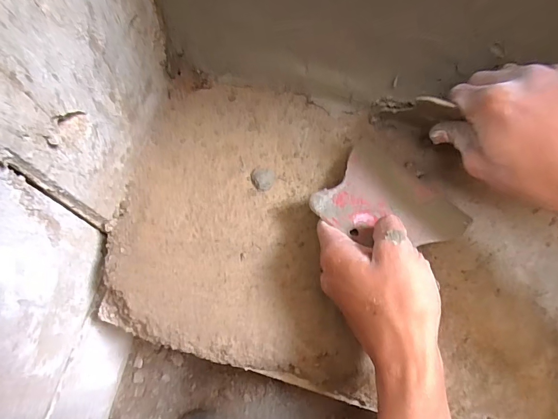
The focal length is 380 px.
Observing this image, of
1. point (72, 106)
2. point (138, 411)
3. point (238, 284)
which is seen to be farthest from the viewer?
point (138, 411)

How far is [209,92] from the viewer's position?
40.8 cm

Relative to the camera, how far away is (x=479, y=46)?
0.31 m

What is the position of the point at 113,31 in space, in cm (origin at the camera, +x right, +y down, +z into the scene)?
(-12.5, -13.5, 29.1)

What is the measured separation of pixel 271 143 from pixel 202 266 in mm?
142

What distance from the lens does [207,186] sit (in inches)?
14.94

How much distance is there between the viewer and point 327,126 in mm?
404

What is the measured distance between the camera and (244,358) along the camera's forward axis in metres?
0.34

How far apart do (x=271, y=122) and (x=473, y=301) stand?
0.26 m

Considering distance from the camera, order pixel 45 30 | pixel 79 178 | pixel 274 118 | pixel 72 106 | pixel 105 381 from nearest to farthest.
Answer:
1. pixel 45 30
2. pixel 72 106
3. pixel 79 178
4. pixel 274 118
5. pixel 105 381

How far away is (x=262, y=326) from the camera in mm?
342

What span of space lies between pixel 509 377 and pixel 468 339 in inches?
1.74

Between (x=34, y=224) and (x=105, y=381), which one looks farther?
(x=105, y=381)

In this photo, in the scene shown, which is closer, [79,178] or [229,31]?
[79,178]

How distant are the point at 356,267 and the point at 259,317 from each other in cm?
11.7

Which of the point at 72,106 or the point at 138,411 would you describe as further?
the point at 138,411

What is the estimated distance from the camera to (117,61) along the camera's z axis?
1.004 ft

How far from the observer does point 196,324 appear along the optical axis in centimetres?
34.0

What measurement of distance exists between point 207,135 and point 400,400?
292mm

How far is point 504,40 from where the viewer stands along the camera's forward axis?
0.973ft

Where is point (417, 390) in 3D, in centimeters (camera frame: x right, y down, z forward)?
(8.7, 11.3, 23.9)

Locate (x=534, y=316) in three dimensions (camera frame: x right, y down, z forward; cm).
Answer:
(23.5, 9.8, 35.2)

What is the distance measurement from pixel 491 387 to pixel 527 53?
278mm
